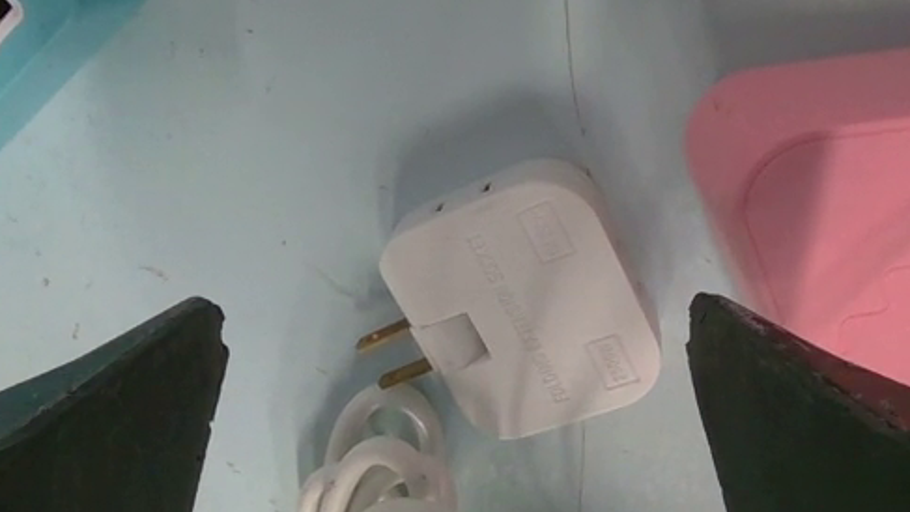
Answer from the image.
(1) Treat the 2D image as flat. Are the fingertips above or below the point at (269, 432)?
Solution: The fingertips appear above the point at (269, 432) in the 2D image.
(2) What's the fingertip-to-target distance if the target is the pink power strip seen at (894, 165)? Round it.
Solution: Roughly 8 cm.
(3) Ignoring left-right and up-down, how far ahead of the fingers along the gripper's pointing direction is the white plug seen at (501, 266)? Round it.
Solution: Around 3 cm to go.
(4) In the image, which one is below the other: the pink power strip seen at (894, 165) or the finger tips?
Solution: In the image, the finger tips are below the pink power strip seen at (894, 165).
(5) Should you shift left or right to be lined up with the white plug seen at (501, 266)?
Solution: Right, judging by the image.
